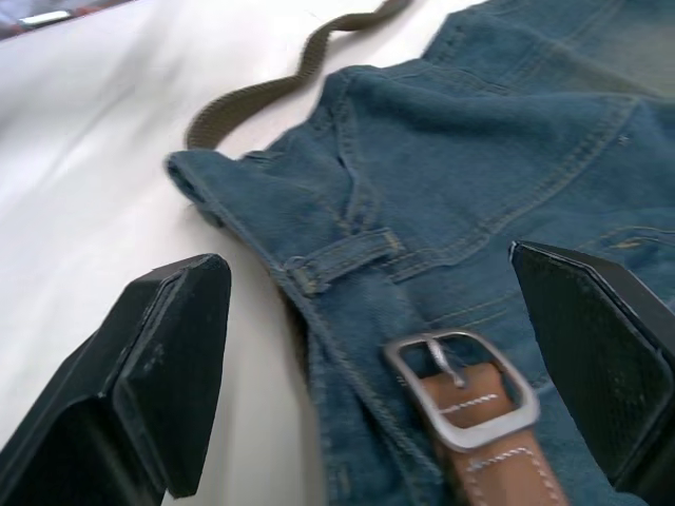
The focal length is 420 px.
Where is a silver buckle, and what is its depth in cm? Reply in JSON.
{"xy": [462, 440], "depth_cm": 12.0}
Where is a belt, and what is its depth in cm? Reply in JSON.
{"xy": [479, 422], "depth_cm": 12.7}
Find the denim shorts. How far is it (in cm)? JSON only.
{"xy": [528, 129], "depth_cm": 24.4}
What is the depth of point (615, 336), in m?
0.06
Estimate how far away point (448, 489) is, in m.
0.12
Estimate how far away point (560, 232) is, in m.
0.20
